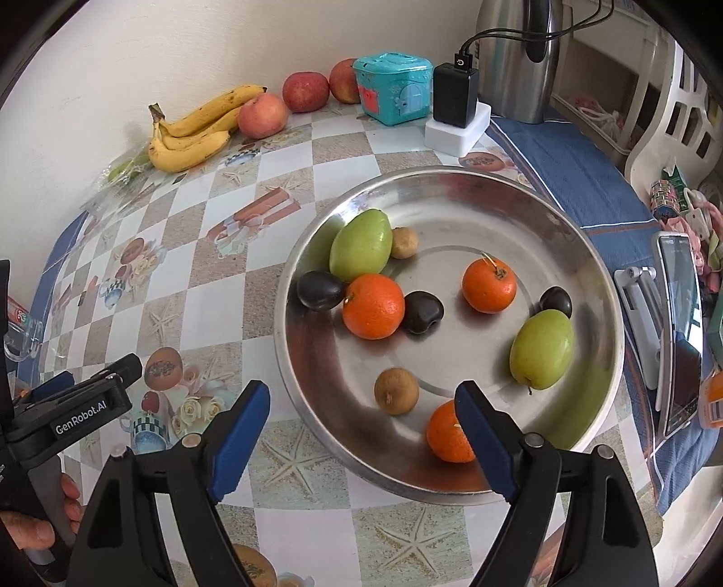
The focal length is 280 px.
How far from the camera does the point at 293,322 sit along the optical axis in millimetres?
165

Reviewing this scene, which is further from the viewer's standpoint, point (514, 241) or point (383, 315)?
point (514, 241)

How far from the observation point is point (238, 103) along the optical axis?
310 mm

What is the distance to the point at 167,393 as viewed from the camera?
0.599 ft

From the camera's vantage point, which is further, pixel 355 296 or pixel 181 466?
pixel 355 296

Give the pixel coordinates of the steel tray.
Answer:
(601, 289)

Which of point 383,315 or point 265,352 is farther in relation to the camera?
point 265,352

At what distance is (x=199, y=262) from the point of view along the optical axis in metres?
0.236

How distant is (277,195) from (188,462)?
256 mm

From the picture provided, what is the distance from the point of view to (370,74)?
230mm

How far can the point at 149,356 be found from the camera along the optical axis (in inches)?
7.90

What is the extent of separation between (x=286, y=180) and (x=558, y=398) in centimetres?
31.0

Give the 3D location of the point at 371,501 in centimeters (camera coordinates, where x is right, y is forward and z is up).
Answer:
(0.7, 13.7, -11.4)

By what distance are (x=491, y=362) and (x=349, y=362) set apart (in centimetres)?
9.2

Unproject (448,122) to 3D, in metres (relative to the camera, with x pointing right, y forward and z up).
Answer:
(0.093, 0.231, 0.198)

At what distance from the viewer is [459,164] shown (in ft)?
0.806

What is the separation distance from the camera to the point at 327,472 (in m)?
0.148

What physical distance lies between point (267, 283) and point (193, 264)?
98 millimetres
